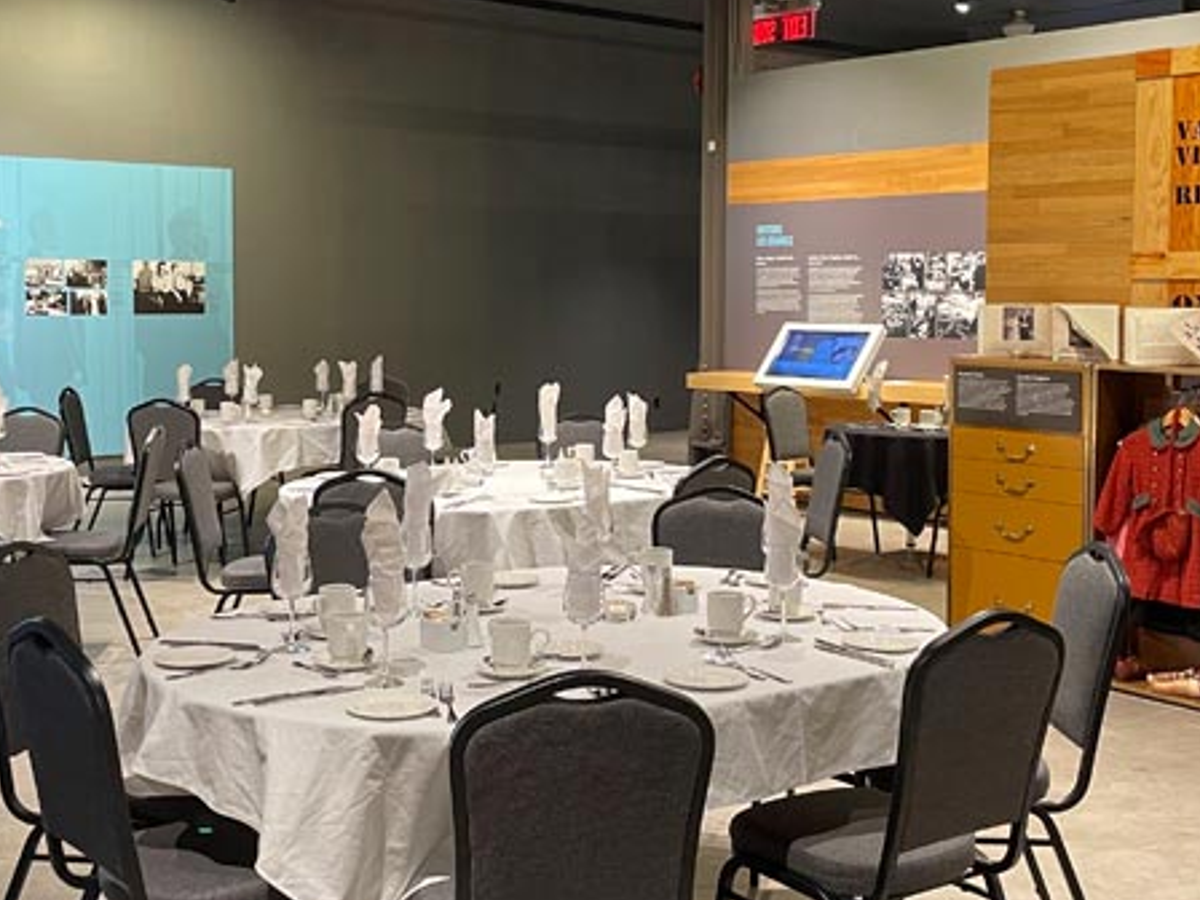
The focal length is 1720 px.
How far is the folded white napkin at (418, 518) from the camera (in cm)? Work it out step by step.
Opposite edges: (418, 463), (415, 574)
Actual size: about 27.7 cm
Size in the image = sqrt((418 - 415)^2 + (574 - 463)^2) = 111 px
Distance = focal length * actual size / size in the image = 1720 * 27.7 / 111 = 429.2 cm
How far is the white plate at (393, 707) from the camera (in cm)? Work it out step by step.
Opposite edges: (347, 704), (440, 704)
Actual size: about 17.5 cm
Size in the image = 440 - 347 = 93 px
Distance = focal length * actual size / size in the image = 1720 * 17.5 / 93 = 323.7 cm
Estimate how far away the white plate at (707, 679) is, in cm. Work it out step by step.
Opposite edges: (664, 678), (749, 678)
Actual size: about 17.4 cm
Size in the image = 749 - 664 = 85 px
Distance = focal length * actual size / size in the image = 1720 * 17.4 / 85 = 352.1 cm
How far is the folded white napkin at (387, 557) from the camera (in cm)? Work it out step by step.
Opposite edges: (380, 490), (394, 623)
Actual size: about 28.8 cm
Size in the image = sqrt((394 - 380)^2 + (623 - 490)^2) = 134 px
Distance = focal length * actual size / size in the image = 1720 * 28.8 / 134 = 369.7 cm
